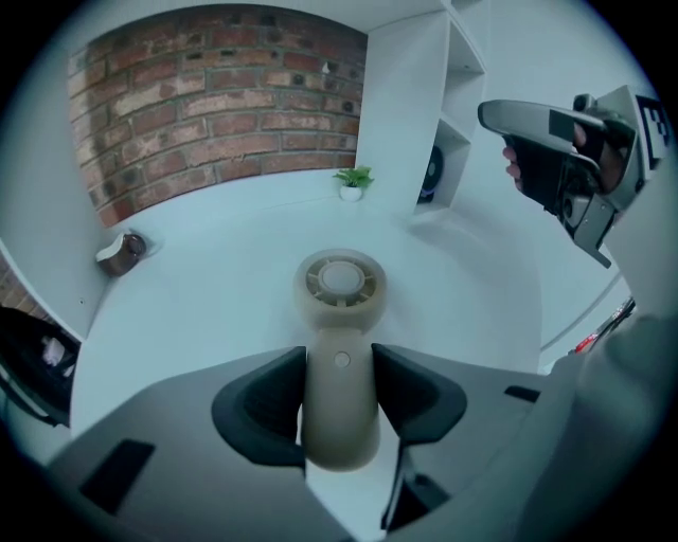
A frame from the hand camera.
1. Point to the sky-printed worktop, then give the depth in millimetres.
The camera can't see the sky-printed worktop from here.
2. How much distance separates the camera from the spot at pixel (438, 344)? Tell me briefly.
Somewhere near 171 mm.
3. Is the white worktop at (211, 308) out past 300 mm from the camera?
no
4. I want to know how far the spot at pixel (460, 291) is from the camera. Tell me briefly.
Somewhere near 234 mm.
